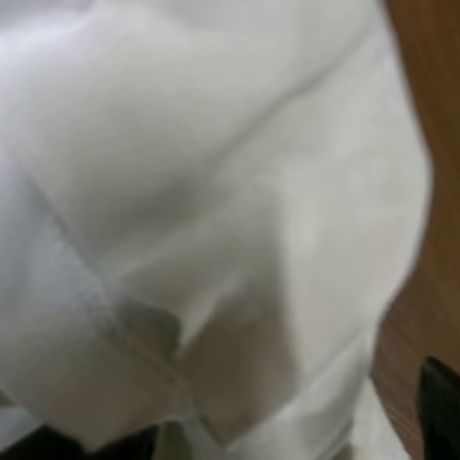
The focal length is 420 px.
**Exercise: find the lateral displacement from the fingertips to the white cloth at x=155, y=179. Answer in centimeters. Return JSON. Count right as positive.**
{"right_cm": -3.1}

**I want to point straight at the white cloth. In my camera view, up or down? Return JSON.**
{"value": "up"}

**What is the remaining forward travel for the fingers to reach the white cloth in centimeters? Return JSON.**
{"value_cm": 2.1}

